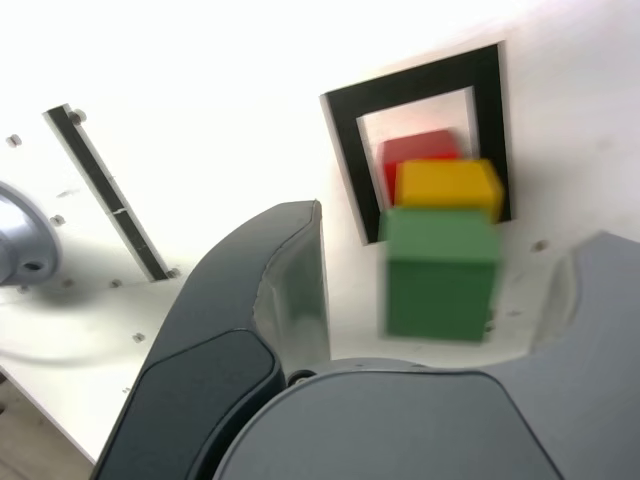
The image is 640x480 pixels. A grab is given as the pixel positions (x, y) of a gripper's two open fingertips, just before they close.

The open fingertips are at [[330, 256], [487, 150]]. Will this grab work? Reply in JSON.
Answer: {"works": false, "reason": "slips"}

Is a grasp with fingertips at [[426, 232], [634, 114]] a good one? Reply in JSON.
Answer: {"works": false, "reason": "finger_hits_object"}

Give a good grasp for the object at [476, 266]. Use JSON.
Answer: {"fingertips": [[357, 254], [522, 236]]}

